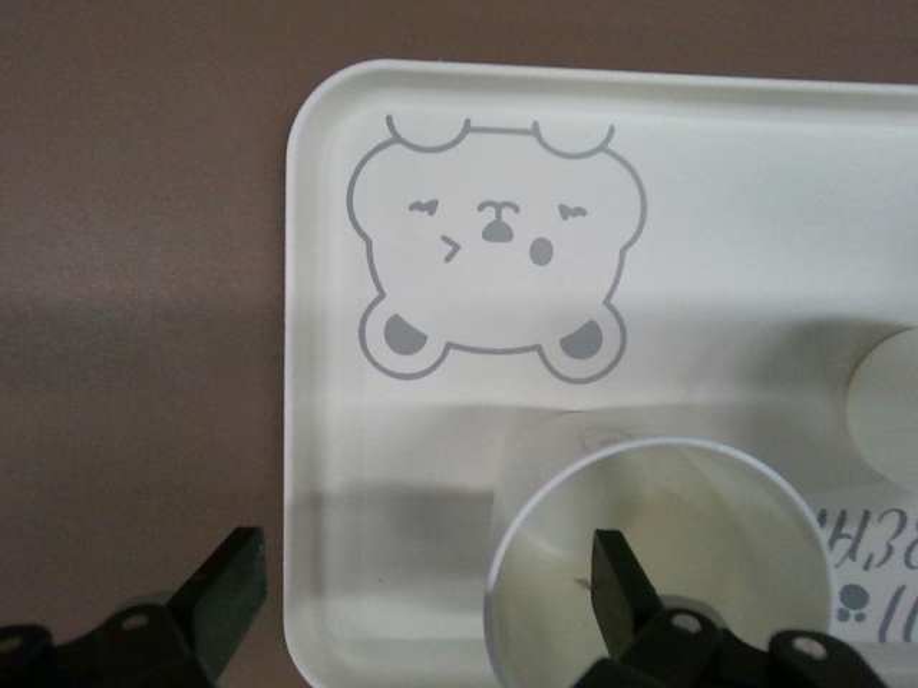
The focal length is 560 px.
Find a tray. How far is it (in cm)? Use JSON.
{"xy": [524, 244], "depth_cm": 19.4}
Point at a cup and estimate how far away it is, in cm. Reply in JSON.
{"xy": [722, 536], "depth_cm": 17.4}
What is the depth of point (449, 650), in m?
0.203
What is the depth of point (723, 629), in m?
0.107
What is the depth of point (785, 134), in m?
0.193
